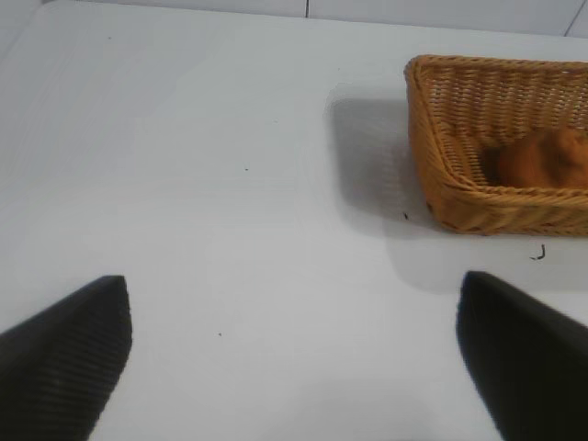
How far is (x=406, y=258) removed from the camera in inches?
17.12

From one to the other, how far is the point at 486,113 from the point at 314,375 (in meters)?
0.347

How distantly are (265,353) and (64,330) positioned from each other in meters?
0.291

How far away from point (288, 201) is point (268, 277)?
87mm

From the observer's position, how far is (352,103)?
568mm

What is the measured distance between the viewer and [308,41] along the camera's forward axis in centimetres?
64.2

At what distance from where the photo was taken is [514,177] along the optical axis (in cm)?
48.2

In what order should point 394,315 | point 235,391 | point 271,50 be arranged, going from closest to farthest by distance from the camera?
point 235,391 → point 394,315 → point 271,50

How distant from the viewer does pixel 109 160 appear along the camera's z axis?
48.3cm

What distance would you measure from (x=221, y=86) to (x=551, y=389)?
533mm

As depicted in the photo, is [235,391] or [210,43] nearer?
[235,391]

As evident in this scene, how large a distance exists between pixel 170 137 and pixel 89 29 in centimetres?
23.2

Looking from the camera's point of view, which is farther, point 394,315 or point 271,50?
point 271,50

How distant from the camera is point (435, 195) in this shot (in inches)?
16.69

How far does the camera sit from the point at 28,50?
58.3 centimetres

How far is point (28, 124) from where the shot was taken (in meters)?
0.506

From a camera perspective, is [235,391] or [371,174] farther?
[371,174]

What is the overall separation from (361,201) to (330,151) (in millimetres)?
75

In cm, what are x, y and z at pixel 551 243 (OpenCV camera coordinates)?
(24.2, 3.4, 45.8)

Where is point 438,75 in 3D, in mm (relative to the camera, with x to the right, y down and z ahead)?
(144, -137, 494)

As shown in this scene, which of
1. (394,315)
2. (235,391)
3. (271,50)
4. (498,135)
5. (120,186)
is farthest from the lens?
(271,50)

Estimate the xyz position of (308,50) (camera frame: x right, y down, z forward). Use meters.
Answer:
(0.012, -0.209, 0.630)

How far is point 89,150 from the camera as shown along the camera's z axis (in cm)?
48.9
